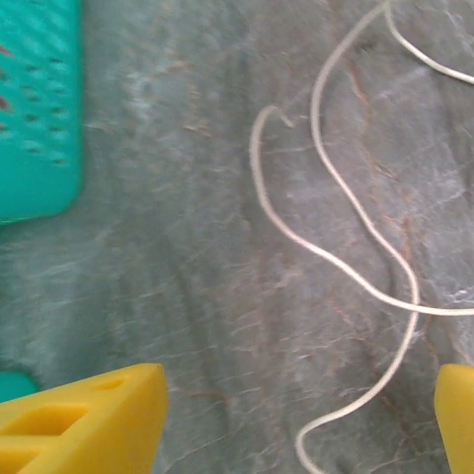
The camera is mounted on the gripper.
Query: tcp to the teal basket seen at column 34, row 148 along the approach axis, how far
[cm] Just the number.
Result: 7.7
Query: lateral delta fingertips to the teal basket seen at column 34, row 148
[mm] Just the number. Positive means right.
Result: -103
